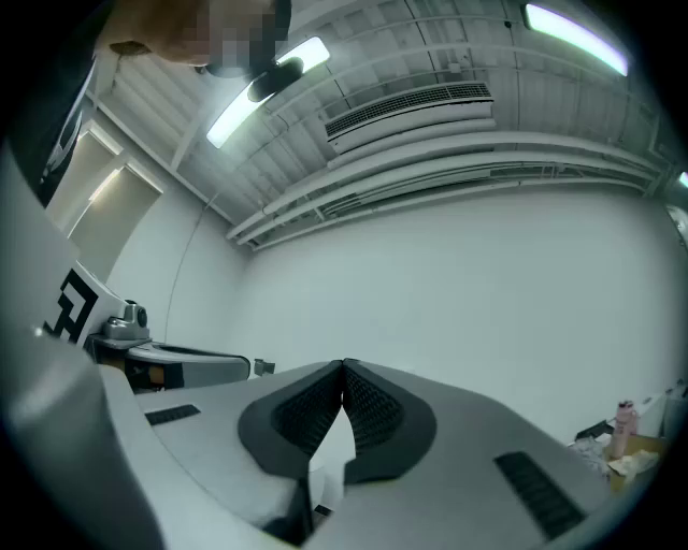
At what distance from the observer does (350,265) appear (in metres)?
1.355

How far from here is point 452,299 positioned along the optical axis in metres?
0.873

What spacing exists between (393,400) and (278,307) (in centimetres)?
162.8

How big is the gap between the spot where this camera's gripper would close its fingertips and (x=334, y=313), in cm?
112.8

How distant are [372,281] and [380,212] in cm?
75.8

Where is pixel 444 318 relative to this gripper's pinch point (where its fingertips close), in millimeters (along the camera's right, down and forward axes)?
(585, 206, 735)

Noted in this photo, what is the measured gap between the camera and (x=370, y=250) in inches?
52.74

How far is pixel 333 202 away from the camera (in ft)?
5.186

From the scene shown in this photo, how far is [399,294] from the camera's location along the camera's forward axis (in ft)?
3.429

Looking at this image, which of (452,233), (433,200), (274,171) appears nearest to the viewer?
(452,233)

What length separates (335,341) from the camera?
1090 millimetres

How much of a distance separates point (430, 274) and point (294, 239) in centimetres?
163.3

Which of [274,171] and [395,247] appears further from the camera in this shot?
[274,171]

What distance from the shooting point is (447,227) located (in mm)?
1106

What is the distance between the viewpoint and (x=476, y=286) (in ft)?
2.719

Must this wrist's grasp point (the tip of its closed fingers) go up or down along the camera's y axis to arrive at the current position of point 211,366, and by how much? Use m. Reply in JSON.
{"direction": "down", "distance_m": 0.045}

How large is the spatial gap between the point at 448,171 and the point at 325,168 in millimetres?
1144

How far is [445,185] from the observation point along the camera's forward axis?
123.0cm

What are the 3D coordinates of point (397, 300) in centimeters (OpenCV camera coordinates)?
(34.4, 17.3, 103.4)

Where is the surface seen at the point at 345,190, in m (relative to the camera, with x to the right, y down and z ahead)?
(0.006, -0.740, 1.347)

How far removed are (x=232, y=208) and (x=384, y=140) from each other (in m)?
2.206

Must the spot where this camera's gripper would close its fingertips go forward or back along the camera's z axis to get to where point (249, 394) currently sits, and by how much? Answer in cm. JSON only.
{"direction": "back", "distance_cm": 4.8}

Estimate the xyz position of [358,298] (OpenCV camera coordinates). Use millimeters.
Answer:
(99, 177, 1177)

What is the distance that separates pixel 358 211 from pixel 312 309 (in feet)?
3.376

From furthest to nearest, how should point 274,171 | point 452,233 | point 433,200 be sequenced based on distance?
1. point 274,171
2. point 433,200
3. point 452,233

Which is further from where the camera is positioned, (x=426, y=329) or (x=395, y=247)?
(x=395, y=247)
